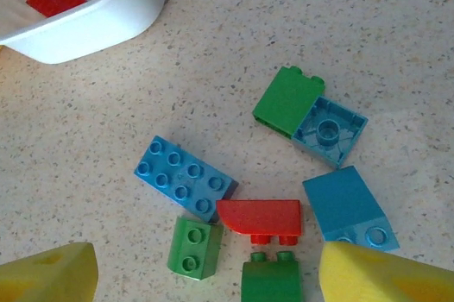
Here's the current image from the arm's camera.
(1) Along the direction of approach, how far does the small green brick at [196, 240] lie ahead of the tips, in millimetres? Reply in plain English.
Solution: Approx. 81 mm.
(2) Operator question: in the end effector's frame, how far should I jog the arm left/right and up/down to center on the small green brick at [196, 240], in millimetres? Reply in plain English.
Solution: The gripper should go 5 mm to the left and 71 mm down.
